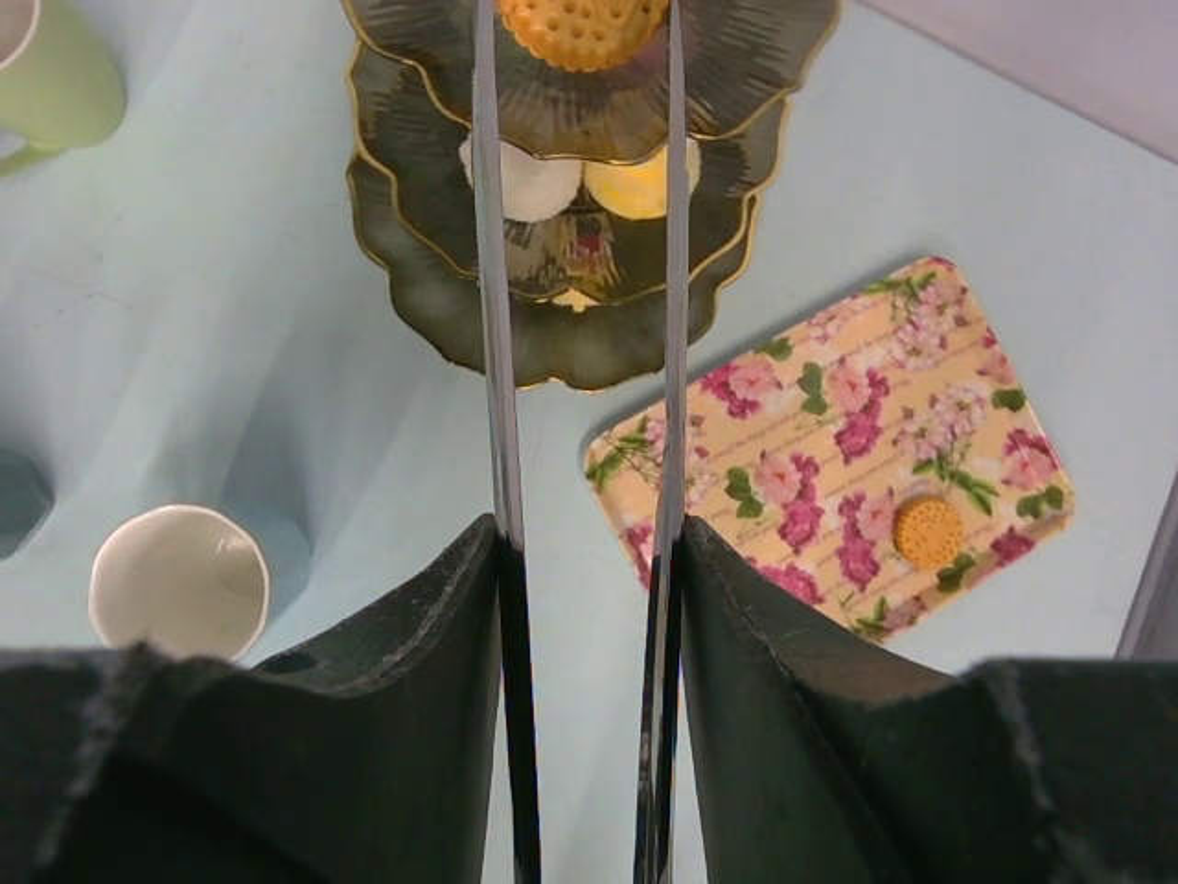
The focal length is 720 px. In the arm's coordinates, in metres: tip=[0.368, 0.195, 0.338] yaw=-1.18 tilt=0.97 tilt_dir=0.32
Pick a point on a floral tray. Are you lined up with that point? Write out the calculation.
Floral tray: pixel (886, 404)
Where the gripper would land if it went straight down: (541, 512)
Error right in the image ≈ 0.235 m
Error up in the image ≈ 0.073 m
Image right, in the arm's axes = (cos(yaw), sin(yaw)) = (cos(-1.18), sin(-1.18)) = (0.381, -0.925)
Image up, in the arm's axes = (-sin(yaw), cos(yaw)) = (0.925, 0.381)
Move = error right · image right + error up · image up = 0.235 · (0.381, -0.925) + 0.073 · (0.925, 0.381) = (0.157, -0.190) m
New position = tip + move = (0.368, 0.195) + (0.157, -0.190) = (0.525, 0.005) m
Length of the move = √(0.157² + (-0.190)²) = 0.246 m
Lined up (within 0.02 m)? 0.246 ≥ 0.02, so no
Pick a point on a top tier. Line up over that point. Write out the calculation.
Top tier: pixel (750, 46)
Where the gripper would land if it went straight down: (541, 512)
Error right in the image ≈ 0.058 m
Error up in the image ≈ 0.150 m
Image right, in the arm's axes = (cos(yaw), sin(yaw)) = (cos(-1.18), sin(-1.18)) = (0.381, -0.925)
Image up, in the arm's axes = (-sin(yaw), cos(yaw)) = (0.925, 0.381)
Move = error right · image right + error up · image up = 0.058 · (0.381, -0.925) + 0.150 · (0.925, 0.381) = (0.161, 0.003) m
New position = tip + move = (0.368, 0.195) + (0.161, 0.003) = (0.529, 0.198) m
Length of the move = √(0.161² + 0.003²) = 0.161 m
Lined up before moving (within 0.02 m)? 0.161 ≥ 0.02, so no
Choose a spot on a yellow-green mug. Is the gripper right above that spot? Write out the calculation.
Yellow-green mug: pixel (63, 100)
Where the gripper would land if it went straight down: (541, 512)
Error right in the image ≈ -0.260 m
Error up in the image ≈ 0.221 m
Image right, in the arm's axes = (cos(yaw), sin(yaw)) = (cos(-1.18), sin(-1.18)) = (0.381, -0.925)
Image up, in the arm's axes = (-sin(yaw), cos(yaw)) = (0.925, 0.381)
Move = error right · image right + error up · image up = -0.260 · (0.381, -0.925) + 0.221 · (0.925, 0.381) = (0.105, 0.325) m
New position = tip + move = (0.368, 0.195) + (0.105, 0.325) = (0.473, 0.520) m
Length of the move = √(0.105² + 0.325²) = 0.342 m
Lined up (within 0.02 m)? 0.342 ≥ 0.02, so no
